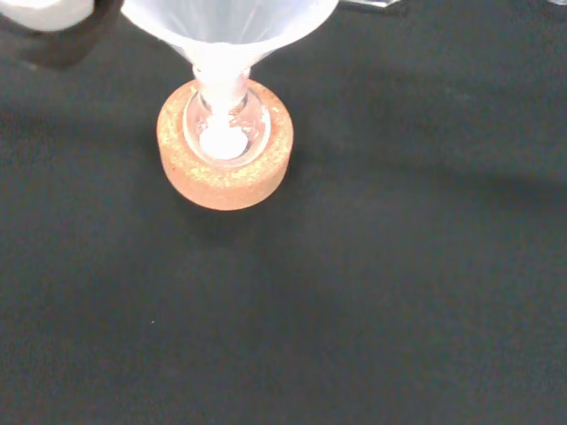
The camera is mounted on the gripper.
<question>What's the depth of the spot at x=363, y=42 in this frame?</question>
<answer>Estimated at 39.4 centimetres.</answer>
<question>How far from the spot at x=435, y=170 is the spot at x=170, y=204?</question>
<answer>My estimate is 17.2 centimetres.</answer>
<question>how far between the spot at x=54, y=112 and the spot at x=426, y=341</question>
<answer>approx 26.2 centimetres</answer>
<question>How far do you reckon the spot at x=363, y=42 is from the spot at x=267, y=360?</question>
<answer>Approximately 23.7 centimetres.</answer>
